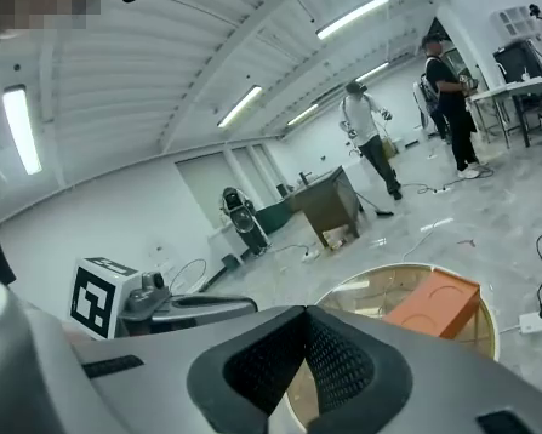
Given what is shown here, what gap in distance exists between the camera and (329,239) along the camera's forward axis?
6.921 ft

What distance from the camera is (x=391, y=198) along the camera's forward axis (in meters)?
2.274

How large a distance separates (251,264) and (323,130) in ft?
14.096

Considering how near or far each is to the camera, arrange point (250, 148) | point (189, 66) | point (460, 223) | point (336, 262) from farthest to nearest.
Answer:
point (250, 148) > point (189, 66) > point (336, 262) > point (460, 223)

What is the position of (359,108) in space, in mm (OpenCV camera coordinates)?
(1105, -1429, 1988)

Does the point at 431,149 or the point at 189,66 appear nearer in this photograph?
the point at 189,66

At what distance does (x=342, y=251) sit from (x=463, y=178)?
173.6cm

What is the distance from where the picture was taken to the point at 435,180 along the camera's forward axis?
183.5cm

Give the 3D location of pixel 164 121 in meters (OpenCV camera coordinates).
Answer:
(-1.958, -1.668, 2.938)

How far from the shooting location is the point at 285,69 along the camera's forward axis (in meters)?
3.169

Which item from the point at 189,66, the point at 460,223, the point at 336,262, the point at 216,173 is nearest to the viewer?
the point at 460,223

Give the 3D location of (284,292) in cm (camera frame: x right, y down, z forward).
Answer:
(12.1, 77.6, 179.9)

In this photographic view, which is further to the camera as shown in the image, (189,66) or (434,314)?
(189,66)

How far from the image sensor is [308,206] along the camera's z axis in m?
2.057

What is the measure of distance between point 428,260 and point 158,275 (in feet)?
4.738

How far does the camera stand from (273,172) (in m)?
5.821

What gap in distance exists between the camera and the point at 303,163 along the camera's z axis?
570.0 centimetres

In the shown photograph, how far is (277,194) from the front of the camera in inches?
232.23

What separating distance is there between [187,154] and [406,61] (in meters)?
6.912

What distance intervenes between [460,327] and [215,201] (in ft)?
15.265

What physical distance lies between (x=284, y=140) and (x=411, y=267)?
5.873 m

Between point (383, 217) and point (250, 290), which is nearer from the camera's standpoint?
point (383, 217)

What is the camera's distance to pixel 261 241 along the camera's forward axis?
359.3cm
